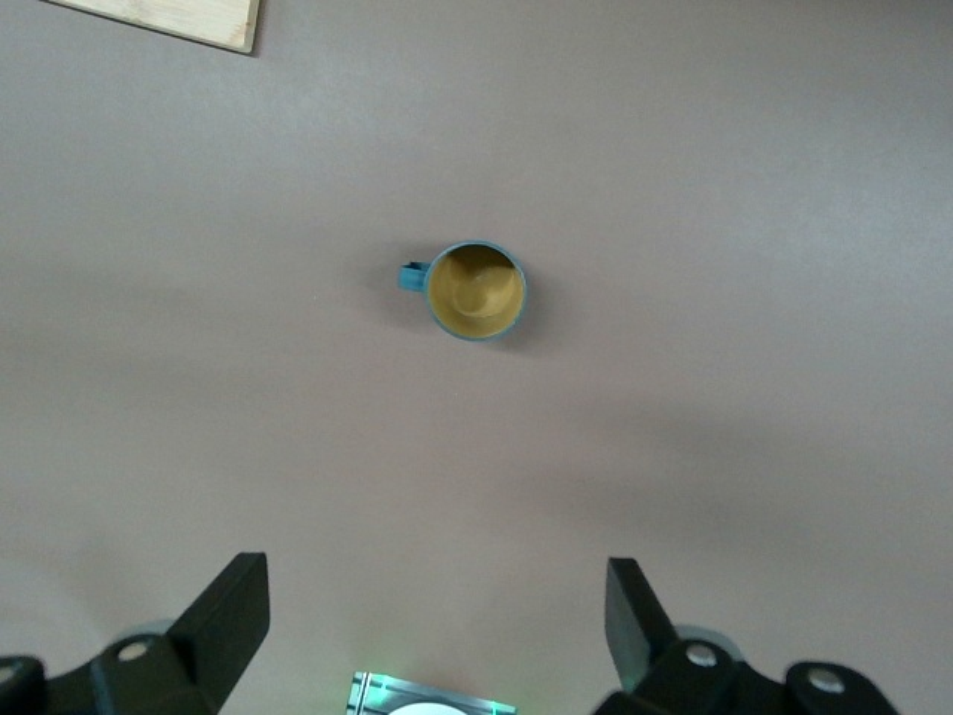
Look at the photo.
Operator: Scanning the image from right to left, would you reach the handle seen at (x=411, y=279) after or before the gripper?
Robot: after
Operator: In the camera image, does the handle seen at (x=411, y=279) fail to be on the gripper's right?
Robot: yes
